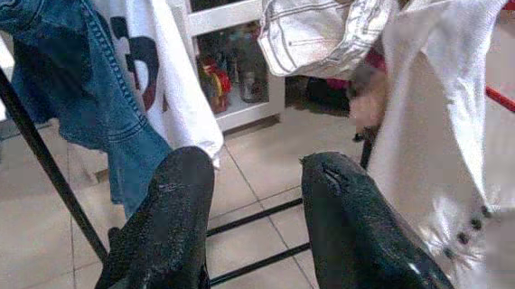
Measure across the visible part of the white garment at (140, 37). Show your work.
Real size ≈ 8.2 cm
Endpoints: (116, 52), (173, 19)
Size in pixels = √((173 − 116)² + (52 − 19)²) = 66 px
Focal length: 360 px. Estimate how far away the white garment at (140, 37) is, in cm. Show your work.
Depth = focal length × real size ÷ size in pixels = 360 × 8.2 ÷ 66 = 44.7 cm
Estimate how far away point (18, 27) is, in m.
0.40
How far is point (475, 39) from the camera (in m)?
0.28
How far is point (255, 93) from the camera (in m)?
1.32
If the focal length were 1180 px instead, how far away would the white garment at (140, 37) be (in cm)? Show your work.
Depth = focal length × real size ÷ size in pixels = 1180 × 8.2 ÷ 66 = 146.6 cm
